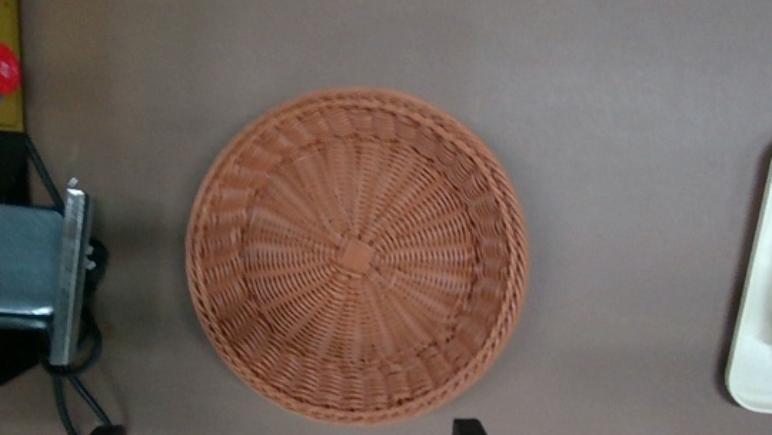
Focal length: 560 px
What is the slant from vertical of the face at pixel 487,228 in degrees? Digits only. 28
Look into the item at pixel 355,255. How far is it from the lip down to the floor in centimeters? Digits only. 4.7
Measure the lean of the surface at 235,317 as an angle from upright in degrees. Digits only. 35
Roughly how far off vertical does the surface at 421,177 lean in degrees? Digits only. 88
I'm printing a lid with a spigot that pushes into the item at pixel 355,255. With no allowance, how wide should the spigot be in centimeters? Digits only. 27.6
